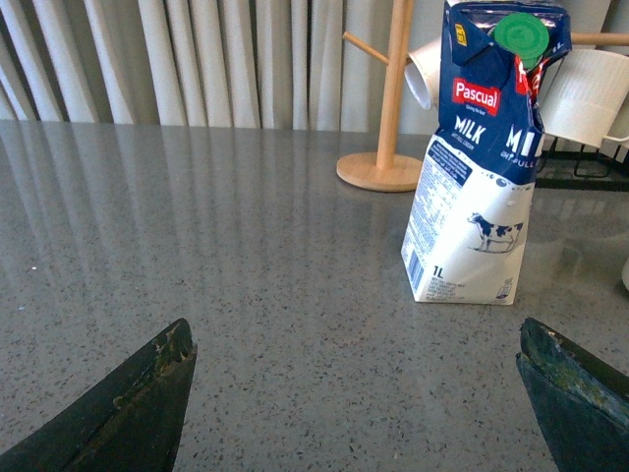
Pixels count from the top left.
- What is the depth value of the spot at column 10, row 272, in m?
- 0.307 m.
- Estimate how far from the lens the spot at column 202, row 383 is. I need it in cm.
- 22.1 cm.
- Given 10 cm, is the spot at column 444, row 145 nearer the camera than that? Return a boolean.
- False
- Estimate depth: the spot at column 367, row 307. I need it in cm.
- 28.8 cm.
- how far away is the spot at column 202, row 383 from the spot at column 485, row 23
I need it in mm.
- 261 mm.
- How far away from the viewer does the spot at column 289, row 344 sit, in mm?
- 251 mm.
